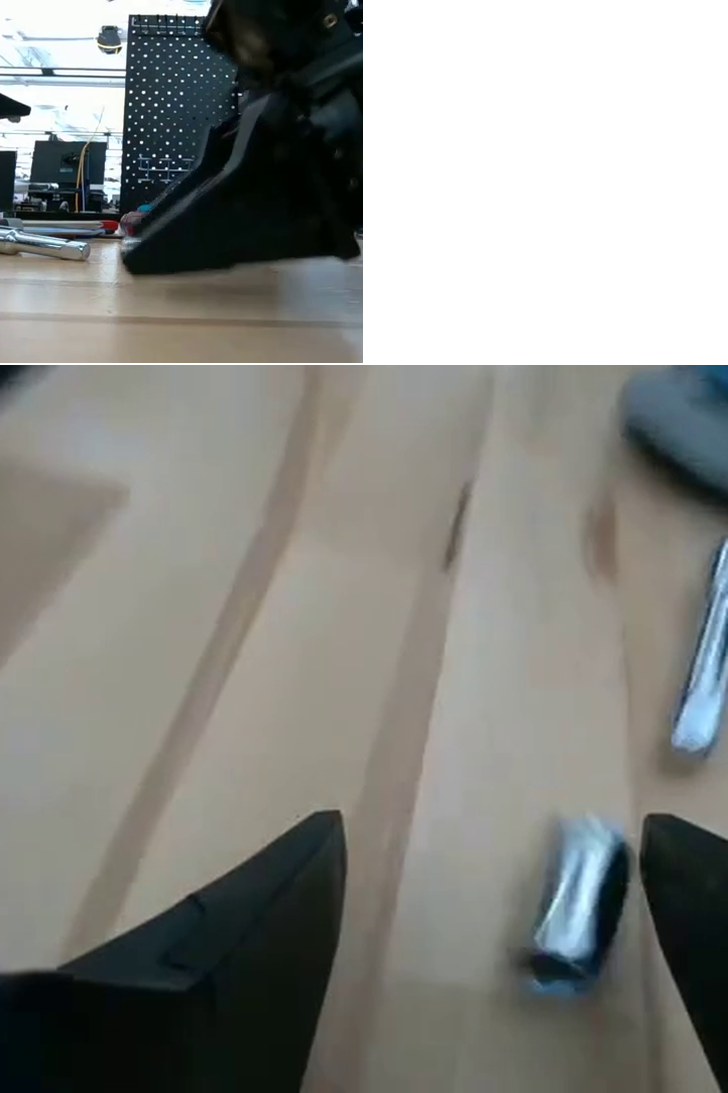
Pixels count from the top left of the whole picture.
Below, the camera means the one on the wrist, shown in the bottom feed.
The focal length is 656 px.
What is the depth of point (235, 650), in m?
0.14
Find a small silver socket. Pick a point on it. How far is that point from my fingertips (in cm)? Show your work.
Where the fingertips would meet: pixel (501, 844), depth: about 10.9 cm
Small silver socket: pixel (575, 895), depth: about 10.8 cm
Ahead = object depth - fingertip depth = 10.8 - 10.9 = -0.1 cm
Right of the fingertips: about 1.2 cm
Down from the fingertips: about 0.8 cm
Distance = sqrt(ahead^2 + right^2 + down^2) = sqrt((-0.1)^2 + 1.2^2 + 0.8^2) = 1.4 cm
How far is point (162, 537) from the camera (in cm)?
15.6
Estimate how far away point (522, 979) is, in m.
0.11
